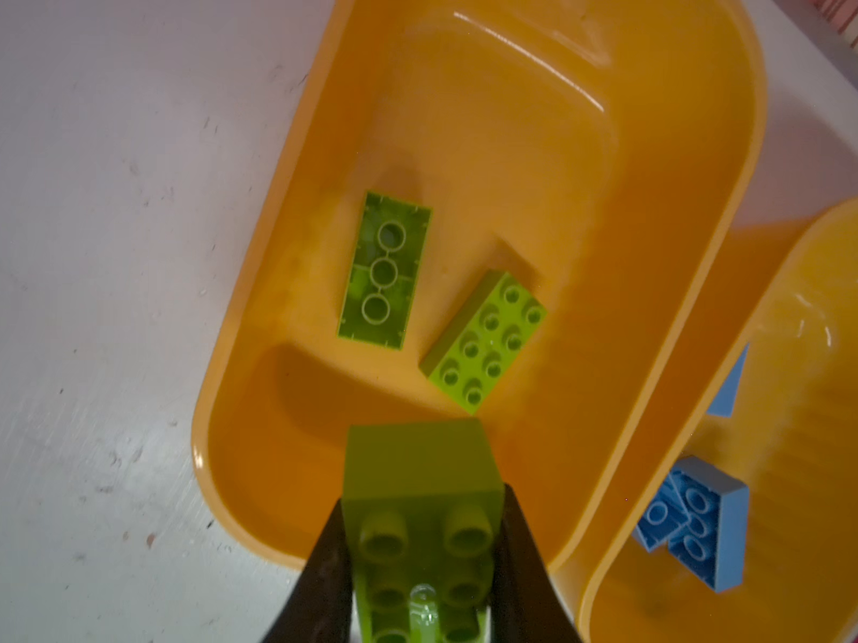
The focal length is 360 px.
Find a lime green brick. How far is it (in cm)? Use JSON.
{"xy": [422, 490], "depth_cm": 7.2}
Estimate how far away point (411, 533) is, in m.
0.07
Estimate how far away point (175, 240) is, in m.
0.17
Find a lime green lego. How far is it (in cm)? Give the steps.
Pixel: (501, 315)
Edges: (444, 391), (522, 286)
Apparent size = sqrt((522 - 444)**2 + (391 - 286)**2) = 131 px
Physical size ~ 6.2 cm
Depth = focal length * physical size / apparent size = 360 * 6.2 / 131 = 17.0 cm
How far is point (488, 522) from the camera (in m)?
0.07
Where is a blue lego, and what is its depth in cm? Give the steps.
Pixel: (708, 543)
Edges: (707, 584), (709, 464)
Apparent size = sqrt((709 - 707)**2 + (584 - 464)**2) = 120 px
Physical size ~ 7.0 cm
Depth = focal length * physical size / apparent size = 360 * 7.0 / 120 = 21.0 cm
